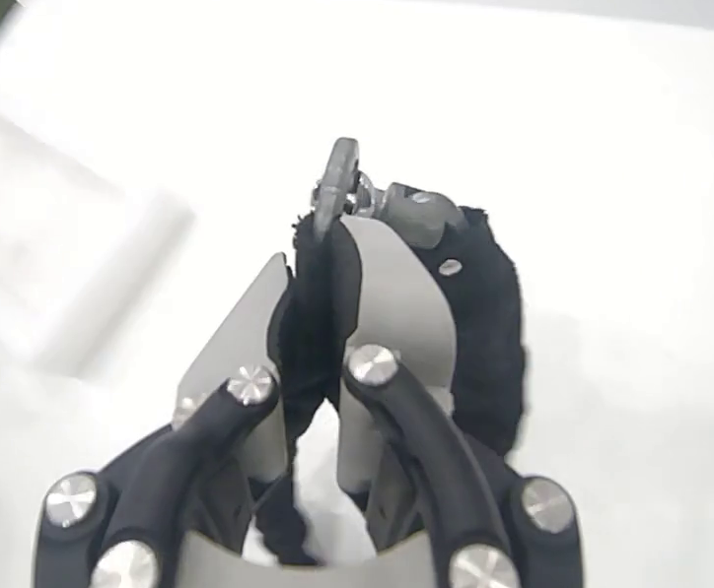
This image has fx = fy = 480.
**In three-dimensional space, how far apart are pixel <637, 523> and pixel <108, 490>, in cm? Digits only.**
26.3

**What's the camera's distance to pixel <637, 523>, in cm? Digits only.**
24.6

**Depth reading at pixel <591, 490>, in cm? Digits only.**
25.5

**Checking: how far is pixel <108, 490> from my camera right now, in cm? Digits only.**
7.1

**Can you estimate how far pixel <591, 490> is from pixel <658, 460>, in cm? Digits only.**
3.7

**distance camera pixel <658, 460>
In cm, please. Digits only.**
25.2

